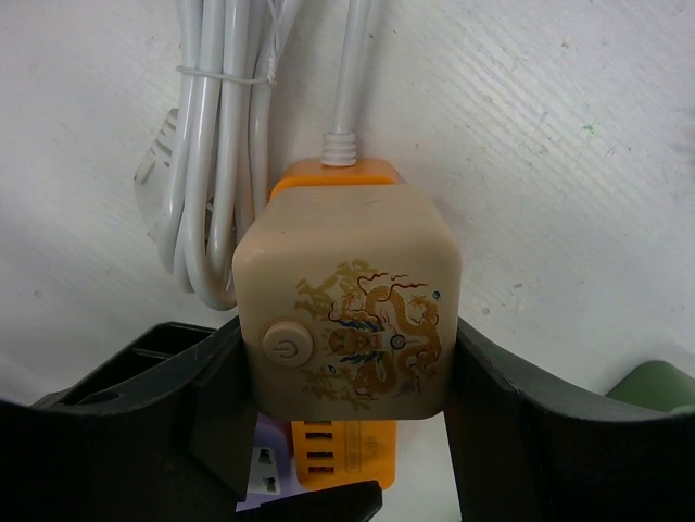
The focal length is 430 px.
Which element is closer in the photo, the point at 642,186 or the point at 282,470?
the point at 642,186

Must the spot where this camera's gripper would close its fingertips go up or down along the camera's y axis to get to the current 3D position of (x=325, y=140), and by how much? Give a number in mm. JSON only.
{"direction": "up", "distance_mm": 69}

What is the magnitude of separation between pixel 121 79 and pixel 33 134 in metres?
0.05

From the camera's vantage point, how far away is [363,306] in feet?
0.35

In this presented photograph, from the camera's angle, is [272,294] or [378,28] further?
[378,28]

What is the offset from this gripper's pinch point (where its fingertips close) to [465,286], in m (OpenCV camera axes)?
(0.051, -0.009, 0.046)

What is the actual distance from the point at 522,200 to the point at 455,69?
59 mm

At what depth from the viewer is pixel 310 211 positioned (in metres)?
0.12

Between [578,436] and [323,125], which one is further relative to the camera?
[323,125]

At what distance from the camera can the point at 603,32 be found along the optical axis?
149 millimetres

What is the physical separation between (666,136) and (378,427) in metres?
0.16

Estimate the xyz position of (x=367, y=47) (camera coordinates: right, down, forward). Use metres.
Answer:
(0.004, -0.083, 0.160)

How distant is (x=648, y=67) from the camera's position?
0.15 m

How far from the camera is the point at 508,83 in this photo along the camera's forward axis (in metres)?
0.16

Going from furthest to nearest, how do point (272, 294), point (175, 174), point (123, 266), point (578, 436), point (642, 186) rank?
point (123, 266) → point (642, 186) → point (175, 174) → point (272, 294) → point (578, 436)

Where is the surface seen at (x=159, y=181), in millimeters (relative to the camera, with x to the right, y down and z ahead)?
(-74, -33, 160)

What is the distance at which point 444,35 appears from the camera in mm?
155

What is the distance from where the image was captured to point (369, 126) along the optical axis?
17.2cm

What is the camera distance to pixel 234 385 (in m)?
0.10

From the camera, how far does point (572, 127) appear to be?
163 millimetres

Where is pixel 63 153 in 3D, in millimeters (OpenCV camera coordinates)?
(-133, -52, 192)

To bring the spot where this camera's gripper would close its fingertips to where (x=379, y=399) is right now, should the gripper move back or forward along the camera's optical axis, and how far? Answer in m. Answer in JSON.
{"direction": "back", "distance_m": 0.033}

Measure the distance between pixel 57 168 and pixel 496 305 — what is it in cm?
21.3

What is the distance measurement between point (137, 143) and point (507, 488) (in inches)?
7.46

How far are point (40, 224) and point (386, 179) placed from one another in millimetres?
175

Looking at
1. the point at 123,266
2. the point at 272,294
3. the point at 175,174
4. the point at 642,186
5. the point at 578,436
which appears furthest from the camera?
the point at 123,266

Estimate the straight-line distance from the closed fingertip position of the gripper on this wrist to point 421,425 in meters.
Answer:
0.11
